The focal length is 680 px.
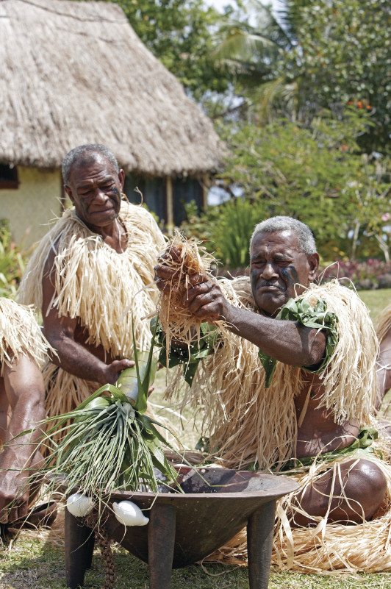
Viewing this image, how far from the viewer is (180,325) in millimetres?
2340

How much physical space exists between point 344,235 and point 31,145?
215 inches

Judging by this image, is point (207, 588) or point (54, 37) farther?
point (54, 37)

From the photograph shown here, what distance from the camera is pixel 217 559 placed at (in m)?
2.56

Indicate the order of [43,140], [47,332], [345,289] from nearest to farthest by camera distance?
[345,289], [47,332], [43,140]

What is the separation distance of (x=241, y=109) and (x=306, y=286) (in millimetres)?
17610

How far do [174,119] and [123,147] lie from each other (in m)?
1.48

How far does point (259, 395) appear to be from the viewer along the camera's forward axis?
2.86m

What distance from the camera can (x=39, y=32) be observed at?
1117cm

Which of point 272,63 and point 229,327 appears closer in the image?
point 229,327

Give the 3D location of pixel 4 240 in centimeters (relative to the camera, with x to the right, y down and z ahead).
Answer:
(-260, -74, 922)

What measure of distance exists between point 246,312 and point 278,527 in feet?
2.80

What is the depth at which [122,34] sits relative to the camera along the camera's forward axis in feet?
41.1

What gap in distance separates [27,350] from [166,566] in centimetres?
135

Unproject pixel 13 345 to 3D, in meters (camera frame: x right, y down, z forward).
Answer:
(-0.80, 0.22, 2.99)

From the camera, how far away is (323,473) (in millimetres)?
2631

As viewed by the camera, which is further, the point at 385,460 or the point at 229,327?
the point at 385,460

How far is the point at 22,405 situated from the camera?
294 centimetres

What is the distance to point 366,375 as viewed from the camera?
2.66 m

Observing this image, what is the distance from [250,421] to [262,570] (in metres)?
0.81

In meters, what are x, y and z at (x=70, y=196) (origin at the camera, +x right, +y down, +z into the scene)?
(-0.67, -0.52, 3.62)

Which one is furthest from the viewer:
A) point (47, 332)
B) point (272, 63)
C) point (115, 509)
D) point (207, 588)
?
point (272, 63)

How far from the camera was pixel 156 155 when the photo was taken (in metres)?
10.5
